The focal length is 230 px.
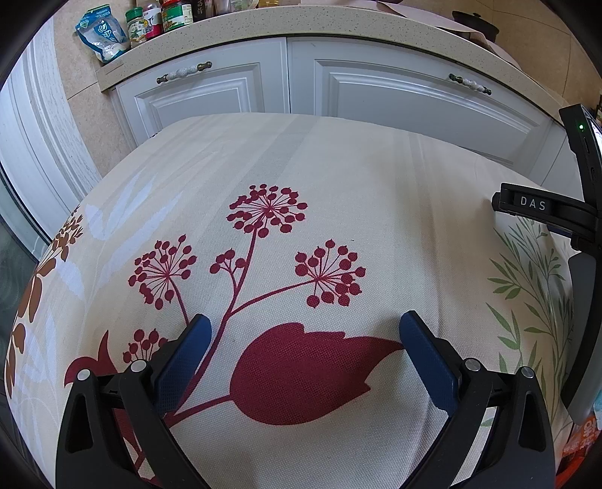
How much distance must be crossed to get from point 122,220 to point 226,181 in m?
0.11

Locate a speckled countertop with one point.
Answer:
[301, 22]

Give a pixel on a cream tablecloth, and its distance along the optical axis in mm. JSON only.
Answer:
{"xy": [338, 180], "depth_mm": 177}

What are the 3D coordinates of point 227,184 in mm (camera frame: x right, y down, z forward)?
(-64, -56, 178)

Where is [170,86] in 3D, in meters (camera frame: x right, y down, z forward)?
(-0.269, -0.332, 0.314)

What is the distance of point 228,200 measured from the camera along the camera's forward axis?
0.17 m

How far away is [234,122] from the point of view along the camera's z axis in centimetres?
26.3

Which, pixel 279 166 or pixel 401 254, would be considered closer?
pixel 401 254

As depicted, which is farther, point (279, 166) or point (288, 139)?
point (288, 139)

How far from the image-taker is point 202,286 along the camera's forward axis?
4.81 inches

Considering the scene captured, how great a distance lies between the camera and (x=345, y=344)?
0.337ft

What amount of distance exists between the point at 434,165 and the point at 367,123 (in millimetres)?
106

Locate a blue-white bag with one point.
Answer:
(102, 36)

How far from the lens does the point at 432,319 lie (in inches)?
4.21

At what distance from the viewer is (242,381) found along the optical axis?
93 mm

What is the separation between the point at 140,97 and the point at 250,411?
0.57 meters

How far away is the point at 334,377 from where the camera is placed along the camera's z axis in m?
0.09

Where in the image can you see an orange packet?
(581, 440)

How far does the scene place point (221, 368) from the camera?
0.315 feet

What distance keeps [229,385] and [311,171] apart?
166 mm

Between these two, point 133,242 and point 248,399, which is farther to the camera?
point 133,242
